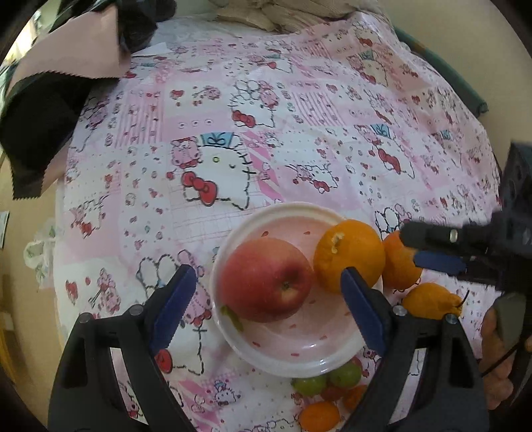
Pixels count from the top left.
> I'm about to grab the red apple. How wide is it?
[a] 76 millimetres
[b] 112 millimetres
a
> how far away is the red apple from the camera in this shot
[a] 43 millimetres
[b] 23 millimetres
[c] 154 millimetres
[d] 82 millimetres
c
